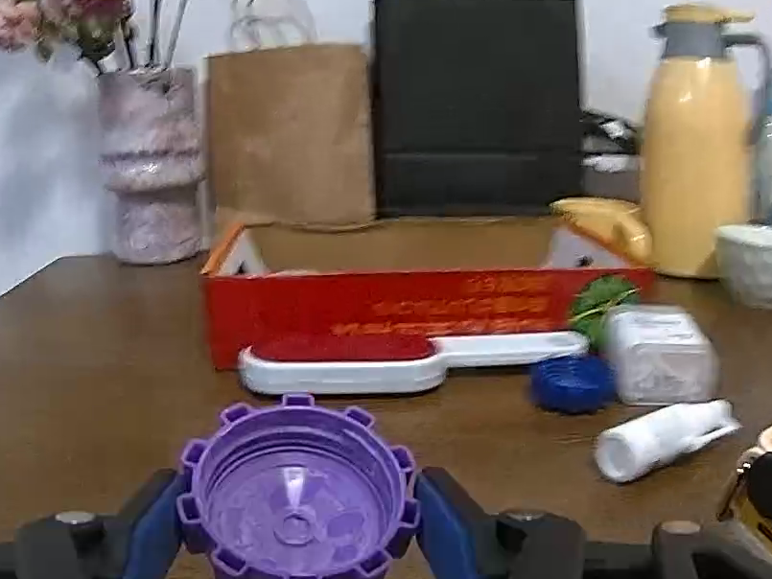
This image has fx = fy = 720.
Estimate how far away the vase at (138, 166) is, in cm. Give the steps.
Actual size: about 12.4 cm
Edge pixels: (101, 168), (202, 164)
Size in pixels = sqrt((202 - 101)^2 + (168 - 164)^2) = 101 px
Depth = focal length * actual size / size in pixels = 720 * 12.4 / 101 = 88.4 cm
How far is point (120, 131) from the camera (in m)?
0.81
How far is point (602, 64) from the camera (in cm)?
88.4
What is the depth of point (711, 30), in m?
0.66
